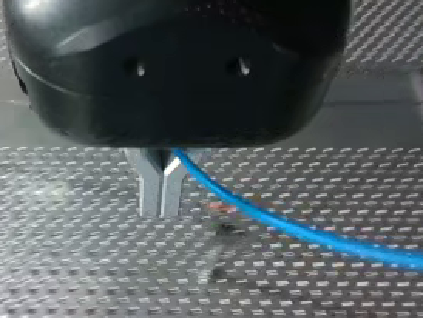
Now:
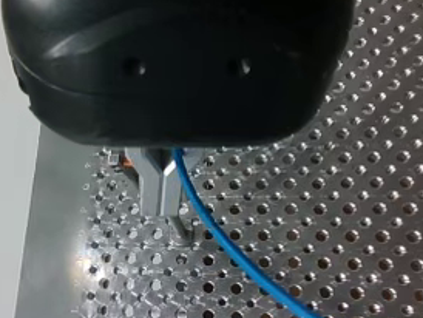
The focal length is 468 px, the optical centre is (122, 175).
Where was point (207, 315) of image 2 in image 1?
out of view
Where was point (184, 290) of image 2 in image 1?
out of view
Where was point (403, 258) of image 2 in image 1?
out of view
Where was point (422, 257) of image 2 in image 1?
out of view
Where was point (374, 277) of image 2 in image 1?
out of view
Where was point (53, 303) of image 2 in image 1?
out of view
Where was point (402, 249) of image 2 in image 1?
out of view
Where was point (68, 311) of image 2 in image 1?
out of view
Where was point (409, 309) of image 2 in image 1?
out of view
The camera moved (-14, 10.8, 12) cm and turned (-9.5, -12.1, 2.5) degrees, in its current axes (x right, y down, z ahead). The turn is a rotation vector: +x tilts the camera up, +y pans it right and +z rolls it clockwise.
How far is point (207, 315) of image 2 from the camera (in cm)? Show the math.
In image 1: out of view, so can't triangulate
Depth by eye ≈ 35.2 cm
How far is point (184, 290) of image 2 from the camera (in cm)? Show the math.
In image 1: out of view, so can't triangulate
Depth by eye ≈ 35.7 cm
